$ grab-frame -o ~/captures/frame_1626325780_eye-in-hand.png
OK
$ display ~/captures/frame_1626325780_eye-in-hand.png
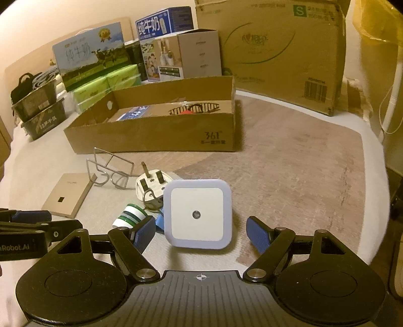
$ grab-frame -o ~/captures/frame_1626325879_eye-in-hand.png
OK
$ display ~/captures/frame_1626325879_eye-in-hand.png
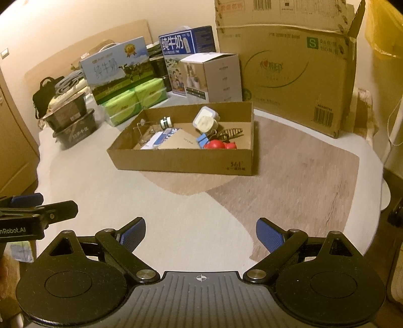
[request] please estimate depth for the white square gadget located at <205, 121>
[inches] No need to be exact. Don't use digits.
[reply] Eighteen inches.
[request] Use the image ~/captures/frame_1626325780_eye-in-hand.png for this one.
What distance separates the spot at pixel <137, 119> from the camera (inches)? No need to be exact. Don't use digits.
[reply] Eleven inches.
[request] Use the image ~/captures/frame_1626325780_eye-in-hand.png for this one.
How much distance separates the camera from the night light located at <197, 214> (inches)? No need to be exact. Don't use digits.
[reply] Seven inches.
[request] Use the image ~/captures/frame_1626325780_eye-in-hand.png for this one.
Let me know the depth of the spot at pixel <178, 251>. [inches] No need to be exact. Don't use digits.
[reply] Seven inches.
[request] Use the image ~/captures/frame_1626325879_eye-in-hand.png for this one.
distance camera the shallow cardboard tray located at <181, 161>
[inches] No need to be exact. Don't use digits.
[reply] Fifteen inches.
